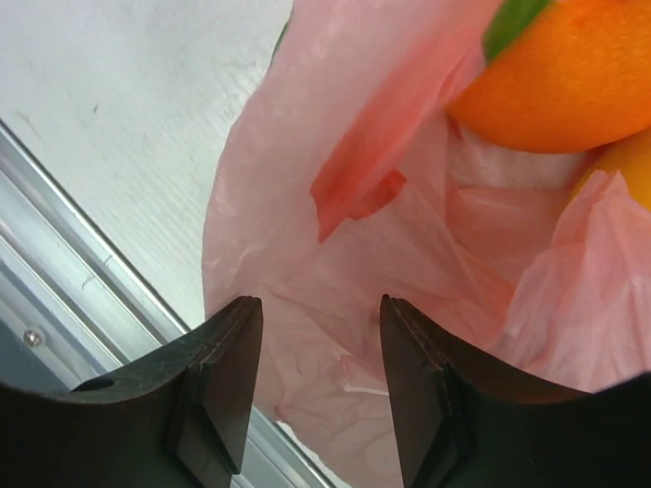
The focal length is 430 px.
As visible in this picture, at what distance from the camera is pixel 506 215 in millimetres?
162

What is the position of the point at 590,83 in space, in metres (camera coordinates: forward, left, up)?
(0.103, -0.064, 0.038)

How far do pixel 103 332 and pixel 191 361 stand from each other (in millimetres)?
168

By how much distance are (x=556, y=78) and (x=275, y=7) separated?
4.13 inches

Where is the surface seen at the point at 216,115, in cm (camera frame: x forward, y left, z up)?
(17.7, 4.5, 5.3)

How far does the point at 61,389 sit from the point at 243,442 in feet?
0.592

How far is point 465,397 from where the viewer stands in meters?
0.068

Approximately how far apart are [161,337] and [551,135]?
7.61 inches

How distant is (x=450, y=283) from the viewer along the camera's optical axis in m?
0.174

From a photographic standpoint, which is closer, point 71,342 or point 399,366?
point 399,366

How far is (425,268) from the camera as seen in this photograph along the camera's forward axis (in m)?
0.174

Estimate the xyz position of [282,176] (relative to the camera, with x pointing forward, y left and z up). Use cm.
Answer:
(16.3, 1.6, 2.6)

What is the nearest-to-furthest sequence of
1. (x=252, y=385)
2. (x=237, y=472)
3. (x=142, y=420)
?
(x=142, y=420)
(x=237, y=472)
(x=252, y=385)

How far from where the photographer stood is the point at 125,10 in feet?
0.561

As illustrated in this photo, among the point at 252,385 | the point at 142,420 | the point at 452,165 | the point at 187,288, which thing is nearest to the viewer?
the point at 142,420

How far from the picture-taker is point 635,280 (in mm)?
115

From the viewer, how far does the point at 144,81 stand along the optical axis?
0.178 m

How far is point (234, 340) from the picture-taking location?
0.103m

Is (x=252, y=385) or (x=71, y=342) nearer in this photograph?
(x=252, y=385)

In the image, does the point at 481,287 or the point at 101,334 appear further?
the point at 101,334

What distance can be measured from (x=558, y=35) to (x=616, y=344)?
0.082m

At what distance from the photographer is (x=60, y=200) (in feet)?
0.670

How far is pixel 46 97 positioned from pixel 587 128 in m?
0.211
